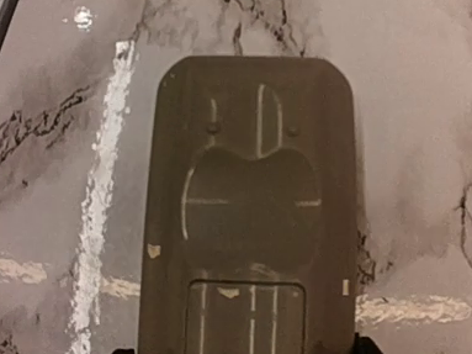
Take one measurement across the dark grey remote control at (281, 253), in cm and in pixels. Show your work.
Physical size ≈ 4.7 cm
Endpoints: (142, 253), (358, 253)
Size in the image = 358 - 142 = 216 px
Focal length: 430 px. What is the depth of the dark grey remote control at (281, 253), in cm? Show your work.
Depth = focal length * physical size / size in the image = 430 * 4.7 / 216 = 9.4 cm
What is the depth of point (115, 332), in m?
0.102
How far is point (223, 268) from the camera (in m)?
0.084
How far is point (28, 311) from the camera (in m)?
0.103
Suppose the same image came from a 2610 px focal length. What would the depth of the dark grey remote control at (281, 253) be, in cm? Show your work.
Depth = focal length * physical size / size in the image = 2610 * 4.7 / 216 = 56.8 cm
